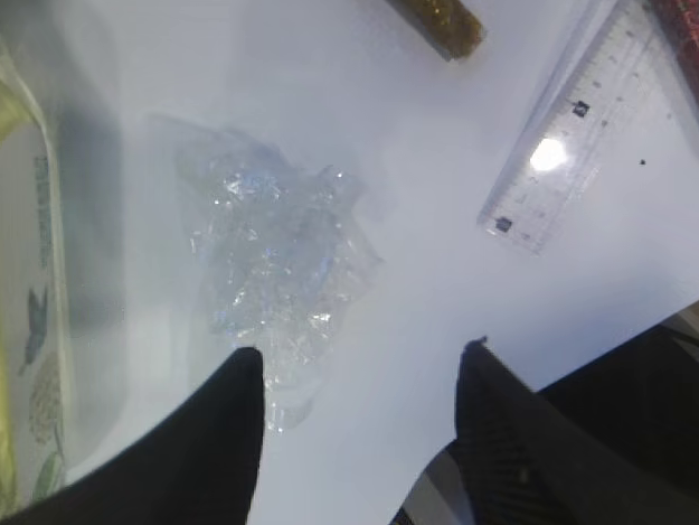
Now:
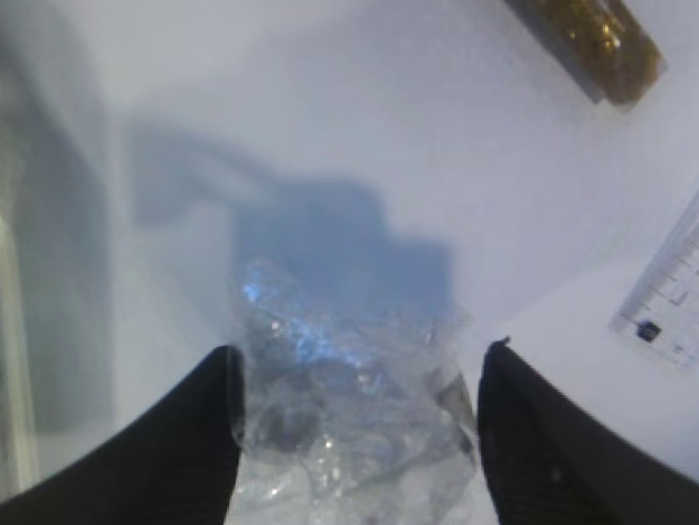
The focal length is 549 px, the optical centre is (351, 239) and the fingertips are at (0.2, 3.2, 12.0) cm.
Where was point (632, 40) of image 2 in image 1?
[458, 13]
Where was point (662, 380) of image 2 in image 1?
[519, 261]
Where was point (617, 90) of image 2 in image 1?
[453, 47]
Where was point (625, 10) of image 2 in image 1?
out of view
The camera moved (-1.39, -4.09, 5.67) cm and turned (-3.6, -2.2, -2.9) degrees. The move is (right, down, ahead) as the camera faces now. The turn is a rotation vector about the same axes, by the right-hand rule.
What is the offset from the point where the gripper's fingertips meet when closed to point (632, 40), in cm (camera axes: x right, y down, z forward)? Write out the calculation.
In image 1: (458, 13)
Lens distortion: small
Without the rotation = (458, 13) rotated by (3.6, 2.2, 2.9) degrees = (496, -24)
Parallax in x = 496 − 632 = -136 px
Pixels from centre = 496 − 351 = 145 px
Depth = (focal length × move right − pixels from centre × move ahead) / parallax = (549 × (-1.39) − 145 × 5.67) / (-136) = (-763.11 − 822.15) / (-136) = -1585.26 / (-136) = 11.7 cm
Right of the camera = (x − centre x) × depth / focal length = (632 − 351) × 11.7 / 549 = 6.0 cm
Down from the camera = (y − centre y) × depth / focal length = (40 − 239) × 11.7 / 549 = -4.2 cm
From the fingertips = (right, down, depth) − fingertips = (6.0, -4.2, 11.7) − (0.2, 3.2, 12.0) = (5.8, -7.4, -0.3) cm
Between the fingers? no
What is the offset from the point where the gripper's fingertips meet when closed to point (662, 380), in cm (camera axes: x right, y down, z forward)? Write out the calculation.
In image 1: (519, 261)
Lens distortion: small
Without the rotation = (519, 261) rotated by (3.6, 2.2, 2.9) degrees = (542, 236)
Parallax in y = 236 − 380 = -144 px
Pixels from centre = 236 − 239 = -3 px
Depth = (focal length × move down − pixels from centre × move ahead) / parallax = (549 × (-4.09) − (-3) × 5.67) / (-144) = (-2245.41 − (-17.01)) / (-144) = -2228.4 / (-144) = 15.5 cm
Right of the camera = (x − centre x) × depth / focal length = (662 − 351) × 15.5 / 549 = 8.8 cm
Down from the camera = (y − centre y) × depth / focal length = (380 − 239) × 15.5 / 549 = 4.0 cm
From the fingertips = (right, down, depth) − fingertips = (8.8, 4.0, 15.5) − (0.2, 3.2, 12.0) = (8.6, 0.8, 3.5) cm
Between the fingers? no
